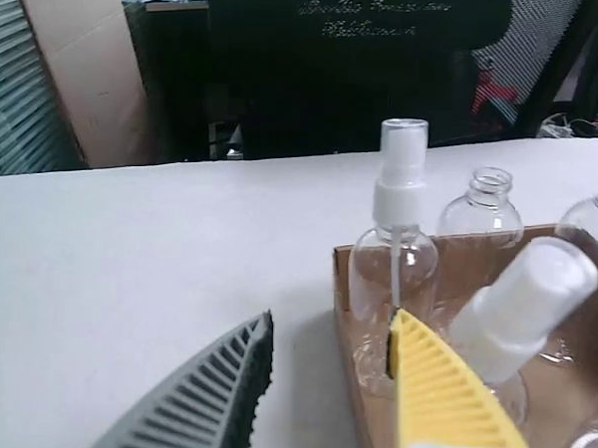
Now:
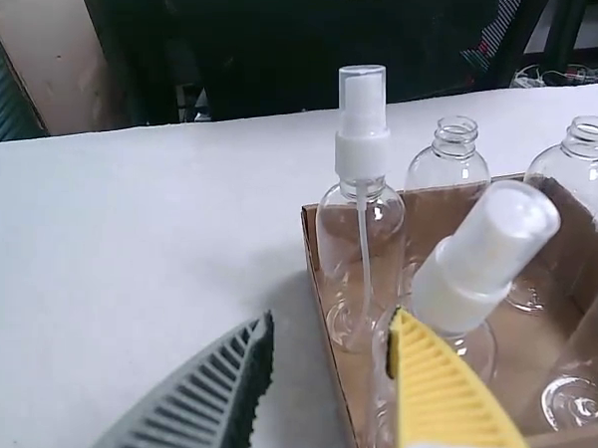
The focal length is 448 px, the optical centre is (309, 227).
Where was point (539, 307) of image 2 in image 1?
[568, 358]
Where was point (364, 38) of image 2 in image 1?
[395, 86]
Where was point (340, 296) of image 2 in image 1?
[366, 337]
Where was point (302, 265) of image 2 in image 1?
[329, 305]
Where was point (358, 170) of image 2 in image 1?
[395, 218]
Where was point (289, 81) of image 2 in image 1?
[321, 124]
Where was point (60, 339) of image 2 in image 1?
[93, 366]
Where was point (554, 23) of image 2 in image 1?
[583, 73]
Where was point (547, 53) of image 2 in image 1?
[575, 102]
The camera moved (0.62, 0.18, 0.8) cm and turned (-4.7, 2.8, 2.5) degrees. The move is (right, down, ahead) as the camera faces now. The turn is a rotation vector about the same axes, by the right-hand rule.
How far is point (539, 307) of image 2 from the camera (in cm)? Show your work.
Same point in image 1: (568, 358)
Lens distortion: small
Corrected for the turn = (568, 358) rotated by (4.7, -2.8, -2.5) degrees = (539, 306)
Shift in y = 306 − 307 = -1 px, too small to triangulate
Depth ≈ 27.2 cm
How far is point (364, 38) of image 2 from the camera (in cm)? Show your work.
Same point in image 1: (395, 86)
Lens distortion: small
Corrected for the turn = (395, 86) rotated by (4.7, -2.8, -2.5) degrees = (368, 42)
Shift in x = 368 − 364 = 4 px, too small to triangulate
Depth ≈ 56.9 cm
